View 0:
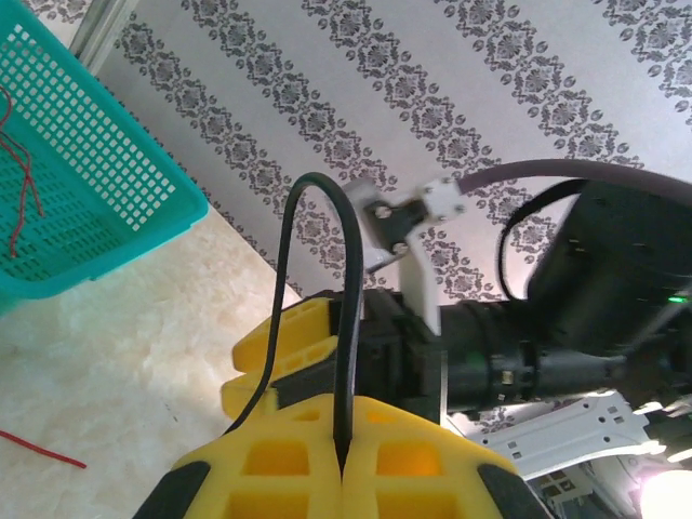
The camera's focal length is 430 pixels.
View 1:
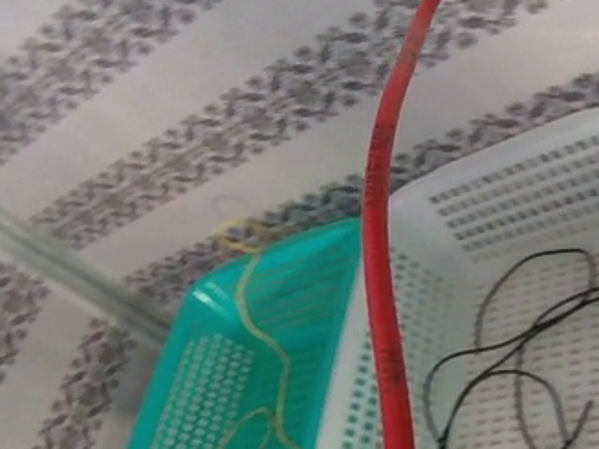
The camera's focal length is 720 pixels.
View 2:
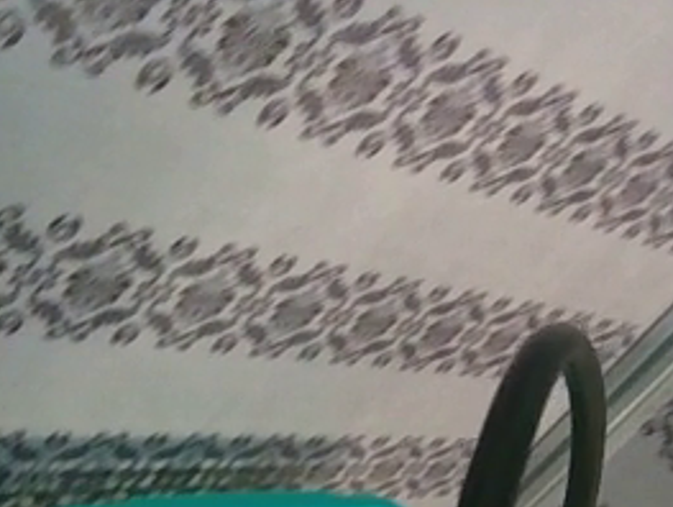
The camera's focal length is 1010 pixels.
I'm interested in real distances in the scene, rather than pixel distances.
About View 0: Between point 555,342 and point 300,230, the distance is 0.577m.
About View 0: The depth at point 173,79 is 0.702m.
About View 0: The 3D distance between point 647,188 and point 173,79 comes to 0.716m.
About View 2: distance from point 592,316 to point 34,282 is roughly 0.396m
